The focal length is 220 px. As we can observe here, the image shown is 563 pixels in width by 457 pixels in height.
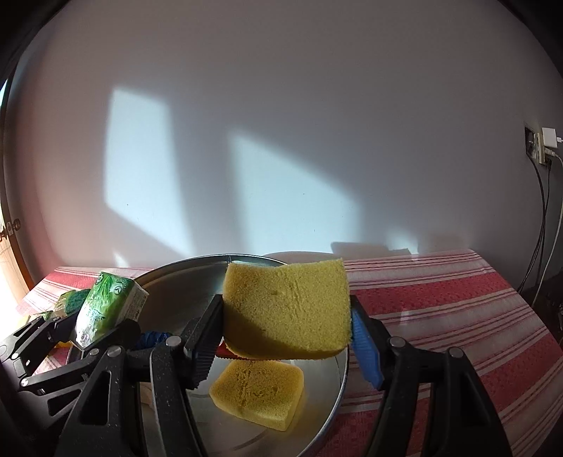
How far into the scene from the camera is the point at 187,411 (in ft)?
0.146

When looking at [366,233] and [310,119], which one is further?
[366,233]

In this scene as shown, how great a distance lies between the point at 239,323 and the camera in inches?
4.05

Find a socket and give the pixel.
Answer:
(540, 148)

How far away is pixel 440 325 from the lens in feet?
0.644

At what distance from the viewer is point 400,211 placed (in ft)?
1.049

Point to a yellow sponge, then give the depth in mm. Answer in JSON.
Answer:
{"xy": [287, 313], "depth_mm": 103}

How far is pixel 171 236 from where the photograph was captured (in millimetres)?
371

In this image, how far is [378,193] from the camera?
31.1 cm

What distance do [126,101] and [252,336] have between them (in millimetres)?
446

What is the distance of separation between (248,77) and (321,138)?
5.74 inches

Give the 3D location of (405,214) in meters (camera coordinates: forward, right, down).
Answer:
(0.321, 0.206, -0.047)

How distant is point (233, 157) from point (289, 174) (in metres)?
0.088

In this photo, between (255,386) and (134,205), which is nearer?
(255,386)

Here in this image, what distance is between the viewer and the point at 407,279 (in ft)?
0.948

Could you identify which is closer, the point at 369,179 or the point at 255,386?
the point at 255,386

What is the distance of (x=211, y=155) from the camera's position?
0.305 metres

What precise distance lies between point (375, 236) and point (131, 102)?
19.92 inches

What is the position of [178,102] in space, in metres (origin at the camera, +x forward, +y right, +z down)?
(0.266, -0.170, -0.226)
